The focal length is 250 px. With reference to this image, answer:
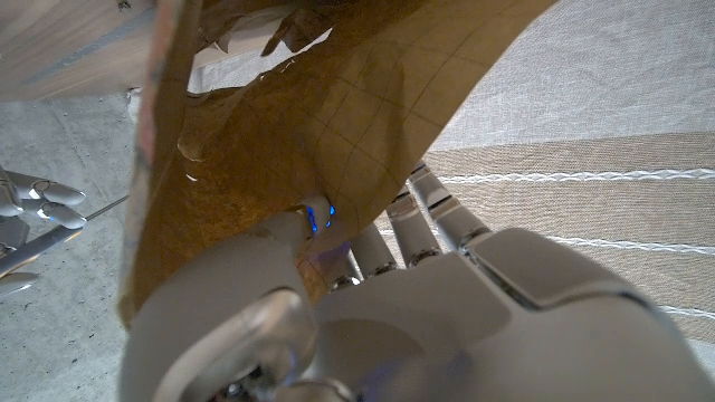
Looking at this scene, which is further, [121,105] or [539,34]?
[121,105]

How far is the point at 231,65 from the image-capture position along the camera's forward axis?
57.2 cm

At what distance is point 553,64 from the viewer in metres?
0.356

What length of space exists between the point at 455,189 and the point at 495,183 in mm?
67

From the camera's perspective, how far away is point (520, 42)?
1.187 feet

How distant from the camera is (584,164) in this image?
384 millimetres

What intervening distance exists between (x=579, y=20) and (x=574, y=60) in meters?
0.044

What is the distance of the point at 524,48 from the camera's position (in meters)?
0.362

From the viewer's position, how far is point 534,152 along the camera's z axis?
15.91 inches

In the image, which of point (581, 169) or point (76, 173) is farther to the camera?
point (76, 173)

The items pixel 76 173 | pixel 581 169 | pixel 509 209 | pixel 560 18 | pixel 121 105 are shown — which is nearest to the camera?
pixel 560 18

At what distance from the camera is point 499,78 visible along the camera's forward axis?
0.387 m

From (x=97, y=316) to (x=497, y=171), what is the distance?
1.074 meters

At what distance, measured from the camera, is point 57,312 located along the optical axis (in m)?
0.640

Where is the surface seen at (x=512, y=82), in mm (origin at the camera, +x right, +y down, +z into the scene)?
(246, -177, 382)

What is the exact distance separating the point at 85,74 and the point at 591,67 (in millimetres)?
829

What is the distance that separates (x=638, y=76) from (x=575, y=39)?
0.294 feet

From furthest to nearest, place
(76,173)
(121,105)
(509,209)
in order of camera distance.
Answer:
(121,105)
(76,173)
(509,209)

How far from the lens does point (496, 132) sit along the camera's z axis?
415mm

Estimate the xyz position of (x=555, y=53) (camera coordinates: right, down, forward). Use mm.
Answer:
(287, -200, 351)

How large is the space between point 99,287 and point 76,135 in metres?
0.390

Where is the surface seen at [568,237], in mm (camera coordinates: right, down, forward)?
(373, 48, 430)

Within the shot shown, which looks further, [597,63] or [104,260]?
[104,260]
